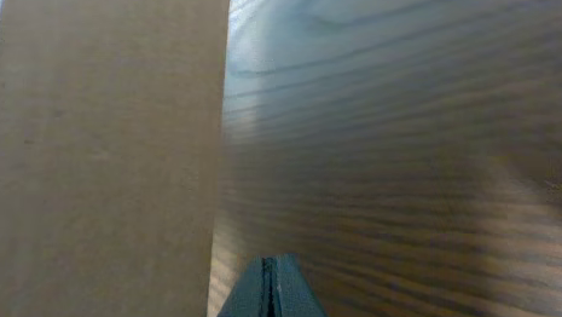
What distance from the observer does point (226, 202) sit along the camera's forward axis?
0.31m

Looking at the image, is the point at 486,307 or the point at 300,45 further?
the point at 300,45

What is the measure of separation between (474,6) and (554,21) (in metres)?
0.03

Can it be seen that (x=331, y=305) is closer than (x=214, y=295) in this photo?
Yes

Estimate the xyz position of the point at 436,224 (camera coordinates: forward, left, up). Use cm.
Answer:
(15.6, -6.1, -2.6)

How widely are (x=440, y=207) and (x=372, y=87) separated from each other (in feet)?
0.23

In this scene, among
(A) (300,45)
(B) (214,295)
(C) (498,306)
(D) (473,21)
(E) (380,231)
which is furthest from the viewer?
(B) (214,295)

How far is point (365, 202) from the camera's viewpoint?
18.9cm

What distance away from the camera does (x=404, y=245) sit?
0.17m

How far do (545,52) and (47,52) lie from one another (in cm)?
14.6

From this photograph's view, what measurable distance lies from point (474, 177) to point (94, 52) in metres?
0.13

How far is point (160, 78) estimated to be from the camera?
0.07m

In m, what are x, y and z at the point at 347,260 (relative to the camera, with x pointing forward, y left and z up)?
(0.193, -0.032, -0.049)

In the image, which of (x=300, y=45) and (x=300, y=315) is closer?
(x=300, y=315)

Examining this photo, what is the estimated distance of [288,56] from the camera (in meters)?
0.27

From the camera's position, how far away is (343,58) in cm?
21.8

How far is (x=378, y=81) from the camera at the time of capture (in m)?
0.19

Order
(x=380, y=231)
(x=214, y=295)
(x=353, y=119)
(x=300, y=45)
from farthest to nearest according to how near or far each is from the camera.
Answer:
(x=214, y=295) → (x=300, y=45) → (x=353, y=119) → (x=380, y=231)

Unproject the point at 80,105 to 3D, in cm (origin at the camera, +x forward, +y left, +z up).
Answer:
(6.5, 3.4, 0.9)

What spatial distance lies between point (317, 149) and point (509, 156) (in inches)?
4.21

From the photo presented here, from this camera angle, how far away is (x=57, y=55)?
6.4cm

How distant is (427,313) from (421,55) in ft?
0.35

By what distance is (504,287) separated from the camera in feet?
0.43
